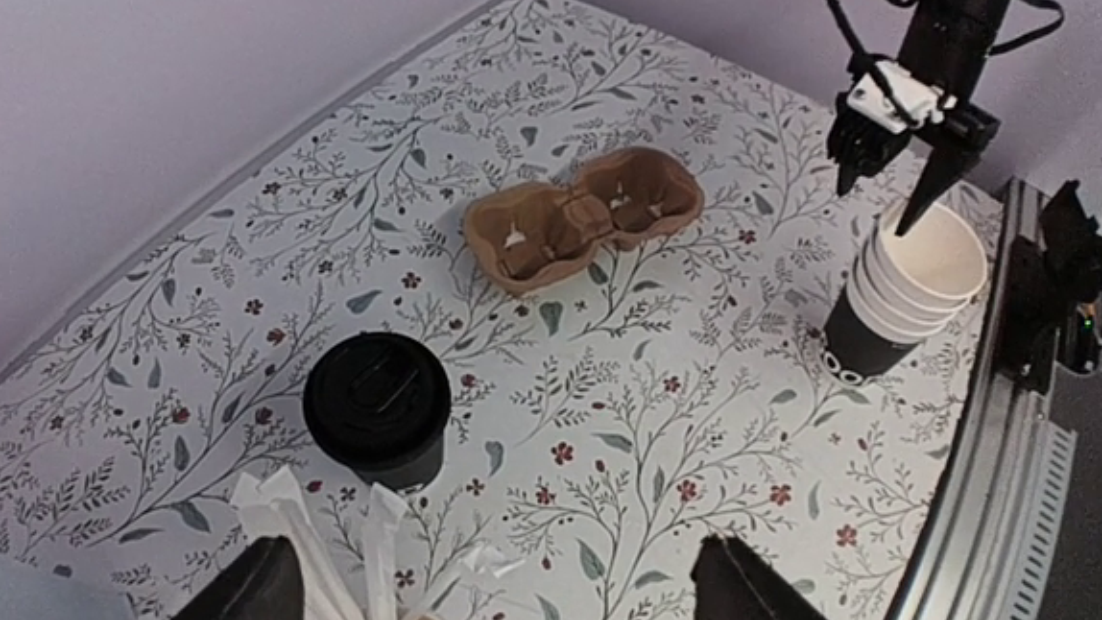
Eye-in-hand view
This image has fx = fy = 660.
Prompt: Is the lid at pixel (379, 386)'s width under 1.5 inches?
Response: No.

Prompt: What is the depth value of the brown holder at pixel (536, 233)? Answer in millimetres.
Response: 585 millimetres.

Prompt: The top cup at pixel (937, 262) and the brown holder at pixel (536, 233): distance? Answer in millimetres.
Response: 339 millimetres.

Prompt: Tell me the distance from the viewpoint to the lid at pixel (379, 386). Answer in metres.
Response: 0.370 metres.

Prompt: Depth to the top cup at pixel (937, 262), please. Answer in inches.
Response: 15.8 inches.

